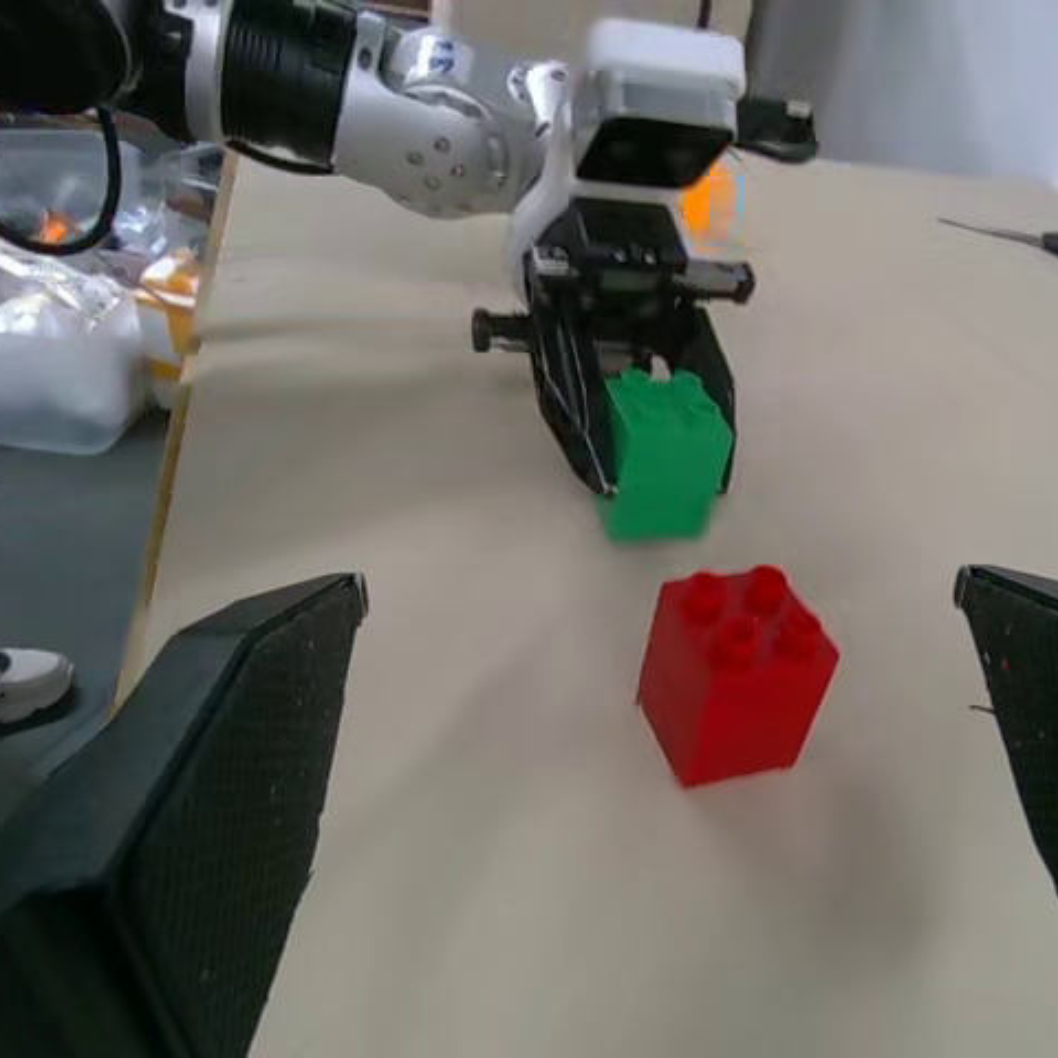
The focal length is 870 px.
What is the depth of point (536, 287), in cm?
28.5
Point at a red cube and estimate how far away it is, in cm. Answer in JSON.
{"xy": [739, 662], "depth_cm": 18.2}
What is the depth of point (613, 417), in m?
0.262
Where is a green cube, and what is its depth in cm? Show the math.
Position in the image: (671, 428)
Endpoints: (660, 539), (672, 377)
Size in the image = sqrt((672 - 660)**2 + (539 - 377)**2) = 162 px
Actual size ~ 5.0 cm
Depth = focal length * actual size / size in the image = 870 * 5.0 / 162 = 26.9 cm
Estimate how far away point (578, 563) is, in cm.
26.0
